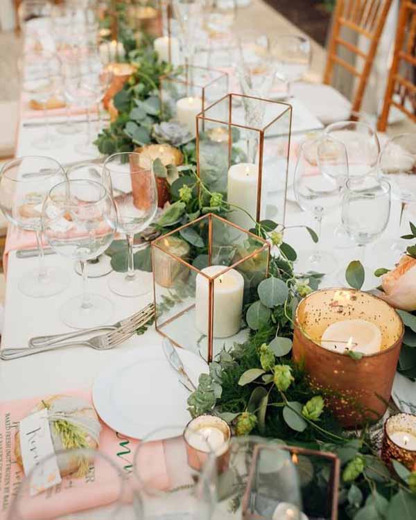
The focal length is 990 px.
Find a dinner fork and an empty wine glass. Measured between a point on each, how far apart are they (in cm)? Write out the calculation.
Dinner fork: pixel (104, 328), depth ≈ 123.0 cm
Empty wine glass: pixel (80, 240), depth ≈ 120.5 cm
Offset in the image plane ≈ 11.1 cm
Depth offset = 123.0 - 120.5 = 2.5 cm
Straight-line distance = √(offset in the image plane² + depth offset²) = √(11.1² + 2.5²) = 11.4 cm
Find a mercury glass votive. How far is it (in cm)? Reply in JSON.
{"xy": [349, 351], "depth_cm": 102.7}
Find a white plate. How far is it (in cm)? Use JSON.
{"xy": [145, 392], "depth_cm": 113.2}
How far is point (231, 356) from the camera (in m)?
1.128
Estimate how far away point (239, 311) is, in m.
1.201
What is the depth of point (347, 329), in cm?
114.3
